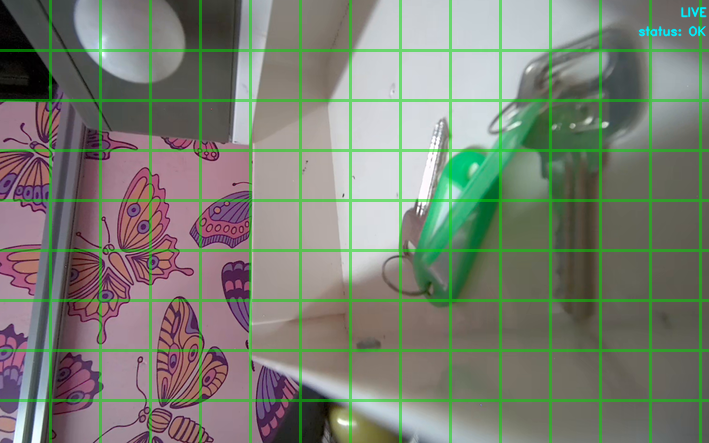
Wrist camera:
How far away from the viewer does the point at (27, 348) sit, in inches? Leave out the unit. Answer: 19.5
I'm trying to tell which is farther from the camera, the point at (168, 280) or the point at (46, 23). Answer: point at (168, 280)
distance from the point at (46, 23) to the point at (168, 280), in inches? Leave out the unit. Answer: 21.4
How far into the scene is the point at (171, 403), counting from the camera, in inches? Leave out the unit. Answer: 22.4
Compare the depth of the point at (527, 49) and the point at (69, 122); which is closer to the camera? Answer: point at (527, 49)
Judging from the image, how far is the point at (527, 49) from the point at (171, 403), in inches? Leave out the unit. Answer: 27.1
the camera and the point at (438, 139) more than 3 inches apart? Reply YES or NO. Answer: YES.
